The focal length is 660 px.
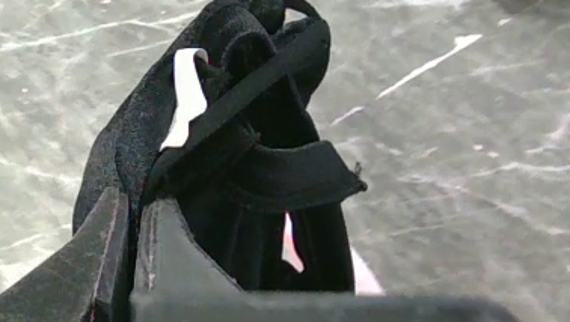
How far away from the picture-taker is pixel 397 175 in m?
0.46

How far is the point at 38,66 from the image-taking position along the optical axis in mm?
477

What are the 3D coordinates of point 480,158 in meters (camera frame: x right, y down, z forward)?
(0.128, -0.002, 0.469)

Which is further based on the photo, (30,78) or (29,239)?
(30,78)

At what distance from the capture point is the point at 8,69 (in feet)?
1.55

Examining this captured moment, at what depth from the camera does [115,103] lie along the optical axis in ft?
1.53

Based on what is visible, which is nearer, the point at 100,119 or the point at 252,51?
the point at 252,51

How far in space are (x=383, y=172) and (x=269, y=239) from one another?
0.30 metres

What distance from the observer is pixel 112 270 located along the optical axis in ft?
0.31

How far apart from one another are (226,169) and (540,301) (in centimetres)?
33.1

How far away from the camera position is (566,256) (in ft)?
1.45

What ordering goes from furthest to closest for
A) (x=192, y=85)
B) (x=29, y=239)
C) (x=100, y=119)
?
1. (x=100, y=119)
2. (x=29, y=239)
3. (x=192, y=85)

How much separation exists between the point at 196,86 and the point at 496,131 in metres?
0.37

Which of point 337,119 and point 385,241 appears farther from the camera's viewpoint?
point 337,119

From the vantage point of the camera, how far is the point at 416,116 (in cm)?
48.1

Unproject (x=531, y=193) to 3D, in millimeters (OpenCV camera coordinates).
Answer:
(157, 20, 461)

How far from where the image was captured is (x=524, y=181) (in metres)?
0.46

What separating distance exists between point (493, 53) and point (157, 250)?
456 millimetres

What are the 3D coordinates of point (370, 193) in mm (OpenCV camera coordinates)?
(54, 21, 451)

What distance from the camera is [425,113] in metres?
0.48

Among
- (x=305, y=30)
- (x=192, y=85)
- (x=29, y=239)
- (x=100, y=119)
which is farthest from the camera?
(x=100, y=119)

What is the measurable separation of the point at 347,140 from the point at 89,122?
0.601ft
